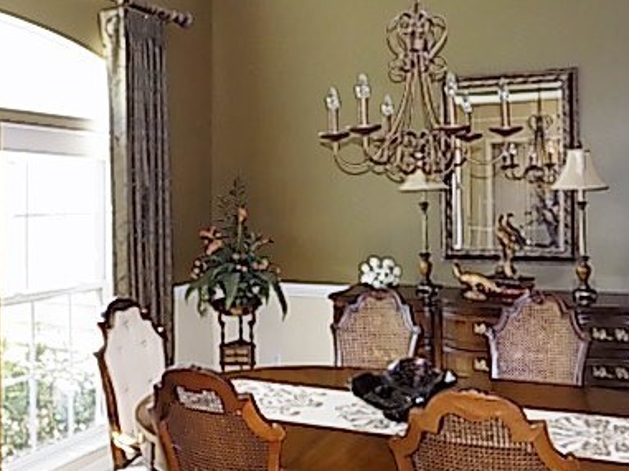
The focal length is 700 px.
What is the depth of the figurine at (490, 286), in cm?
369.4
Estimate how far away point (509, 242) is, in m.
3.619
